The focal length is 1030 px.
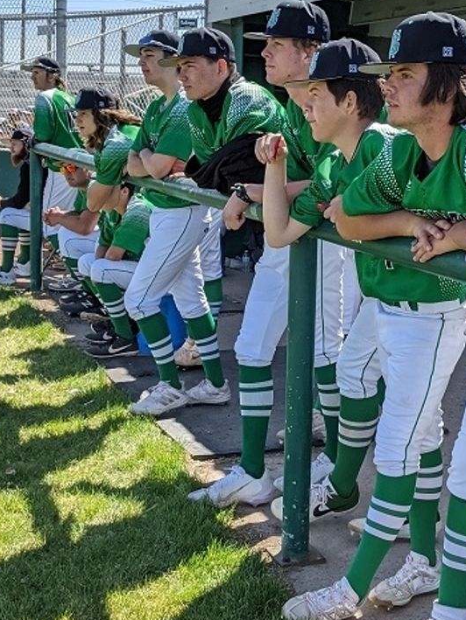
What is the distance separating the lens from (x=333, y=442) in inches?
170

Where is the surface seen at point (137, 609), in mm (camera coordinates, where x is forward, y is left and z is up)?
(3216, 292, -919)

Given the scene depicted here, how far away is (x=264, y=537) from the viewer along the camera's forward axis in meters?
3.74

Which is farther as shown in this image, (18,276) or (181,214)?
(18,276)

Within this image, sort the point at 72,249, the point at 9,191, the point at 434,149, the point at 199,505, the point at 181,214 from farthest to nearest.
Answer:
the point at 9,191 → the point at 72,249 → the point at 181,214 → the point at 199,505 → the point at 434,149

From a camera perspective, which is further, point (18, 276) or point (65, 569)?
point (18, 276)

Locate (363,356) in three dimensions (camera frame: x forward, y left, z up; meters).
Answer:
(3.64, -0.46, -0.16)

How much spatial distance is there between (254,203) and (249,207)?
3cm

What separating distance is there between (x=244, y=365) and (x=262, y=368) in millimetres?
75

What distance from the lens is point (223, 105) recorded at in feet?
14.8

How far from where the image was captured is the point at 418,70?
258 cm

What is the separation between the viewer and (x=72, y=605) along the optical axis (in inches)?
129

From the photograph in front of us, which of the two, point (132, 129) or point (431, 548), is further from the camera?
point (132, 129)

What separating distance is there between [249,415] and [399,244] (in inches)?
65.0

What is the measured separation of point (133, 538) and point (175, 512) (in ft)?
0.77

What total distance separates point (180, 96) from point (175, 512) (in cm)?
201

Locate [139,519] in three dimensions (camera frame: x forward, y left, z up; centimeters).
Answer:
(391, 35, -78)

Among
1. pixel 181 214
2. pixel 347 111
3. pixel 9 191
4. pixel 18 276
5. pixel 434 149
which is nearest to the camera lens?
pixel 434 149

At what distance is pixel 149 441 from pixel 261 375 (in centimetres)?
91

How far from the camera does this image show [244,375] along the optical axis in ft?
13.6

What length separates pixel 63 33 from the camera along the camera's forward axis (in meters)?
10.4

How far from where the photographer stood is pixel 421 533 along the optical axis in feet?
10.8

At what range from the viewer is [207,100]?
4.54 metres
